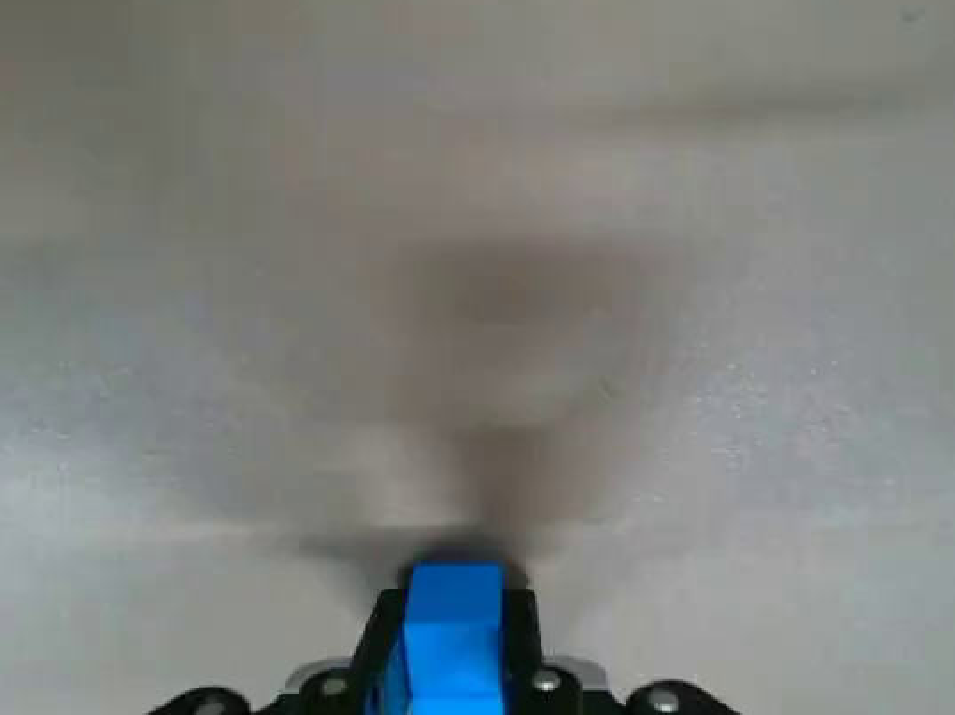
1. How far is it from the fingertips to the blue cube at 456,635?
The straight-line distance between the gripper tips and the blue cube at 456,635 is 2.4 cm.
